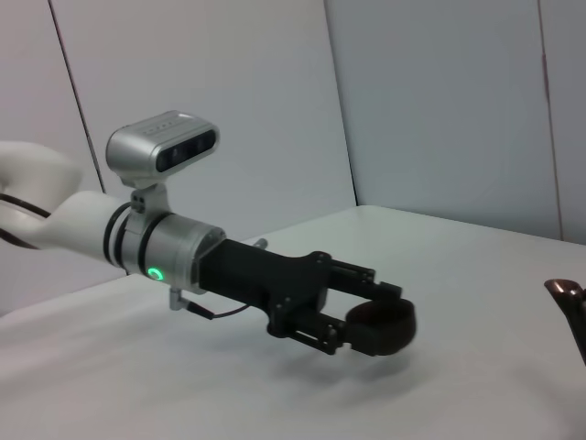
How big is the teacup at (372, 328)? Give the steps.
Real size ≈ 5.3 cm
Opposite edges: (345, 330), (416, 325)
Size in pixels = √((416 − 345)² + (330 − 325)²) = 71 px
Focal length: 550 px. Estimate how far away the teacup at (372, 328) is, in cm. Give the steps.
Depth = focal length × real size / size in pixels = 550 × 5.3 / 71 = 41.1 cm
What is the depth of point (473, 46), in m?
0.67
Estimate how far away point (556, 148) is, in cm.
61.9
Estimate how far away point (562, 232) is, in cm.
64.3
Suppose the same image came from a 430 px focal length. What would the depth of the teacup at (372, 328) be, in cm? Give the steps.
Depth = focal length × real size / size in pixels = 430 × 5.3 / 71 = 32.1 cm
